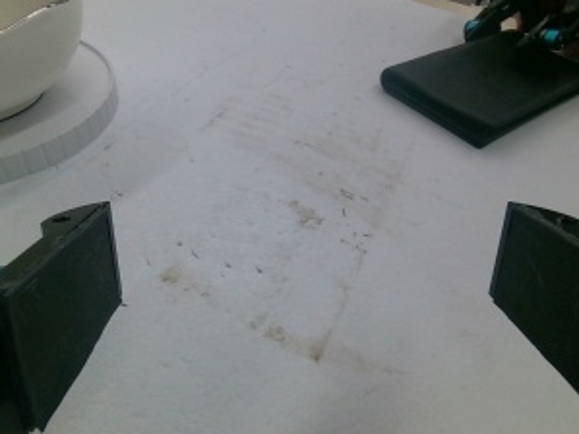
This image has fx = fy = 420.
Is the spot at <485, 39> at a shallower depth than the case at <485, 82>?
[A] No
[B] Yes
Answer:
A
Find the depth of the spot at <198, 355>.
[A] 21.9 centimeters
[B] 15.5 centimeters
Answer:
B
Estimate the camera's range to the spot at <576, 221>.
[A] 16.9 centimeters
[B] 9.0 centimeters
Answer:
B
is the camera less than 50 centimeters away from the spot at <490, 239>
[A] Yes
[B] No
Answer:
A
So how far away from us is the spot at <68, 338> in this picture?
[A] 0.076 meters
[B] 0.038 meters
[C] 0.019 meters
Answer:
A
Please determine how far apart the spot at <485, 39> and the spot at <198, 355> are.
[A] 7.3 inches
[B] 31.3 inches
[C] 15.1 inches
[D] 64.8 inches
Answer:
C
